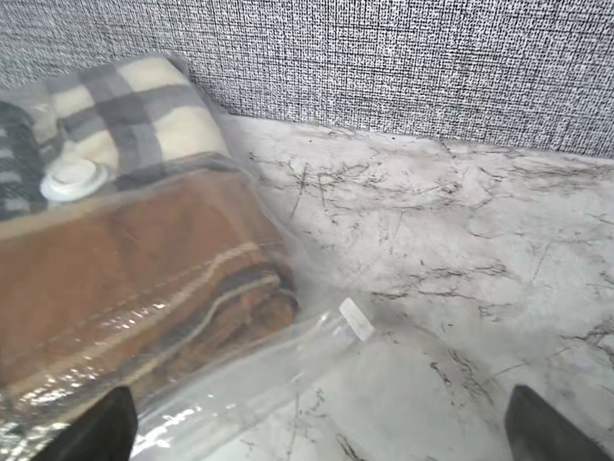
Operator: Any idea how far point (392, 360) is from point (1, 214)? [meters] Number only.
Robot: 0.331
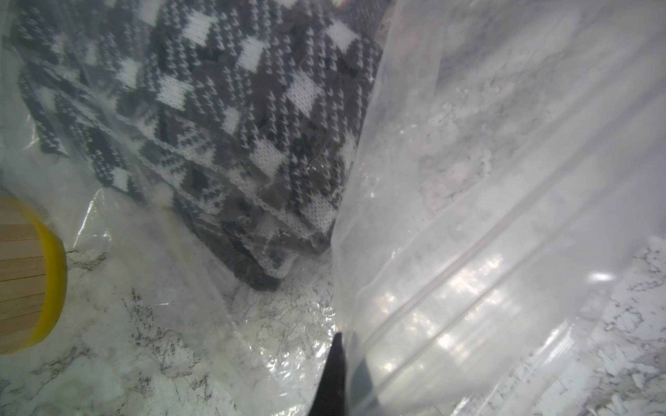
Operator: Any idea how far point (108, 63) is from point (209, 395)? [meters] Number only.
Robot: 0.253
